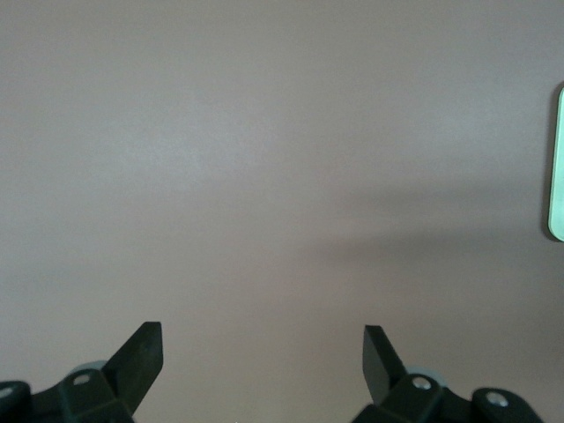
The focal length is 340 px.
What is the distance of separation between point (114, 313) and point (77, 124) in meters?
0.341

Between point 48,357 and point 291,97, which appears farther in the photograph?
point 48,357

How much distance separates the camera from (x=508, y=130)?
553 millimetres

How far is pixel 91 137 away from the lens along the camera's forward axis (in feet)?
1.909

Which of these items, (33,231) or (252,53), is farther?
(33,231)

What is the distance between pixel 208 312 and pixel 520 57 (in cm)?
67.1

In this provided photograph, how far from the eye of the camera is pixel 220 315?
2.022ft

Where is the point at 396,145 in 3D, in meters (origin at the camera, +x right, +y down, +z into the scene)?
(0.184, -0.115, 0.564)

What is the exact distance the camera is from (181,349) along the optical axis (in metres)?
0.628

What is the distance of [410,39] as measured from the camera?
54.1 cm

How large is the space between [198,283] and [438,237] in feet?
1.396

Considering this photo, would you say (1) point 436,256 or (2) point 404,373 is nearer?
(2) point 404,373

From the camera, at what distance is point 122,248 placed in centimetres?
60.7

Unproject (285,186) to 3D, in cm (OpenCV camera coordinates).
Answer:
(0.2, -4.9, 58.1)

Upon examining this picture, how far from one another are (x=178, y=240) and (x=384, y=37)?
0.481 meters

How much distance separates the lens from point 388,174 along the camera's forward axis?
1.872 feet

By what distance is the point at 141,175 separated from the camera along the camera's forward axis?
588 mm
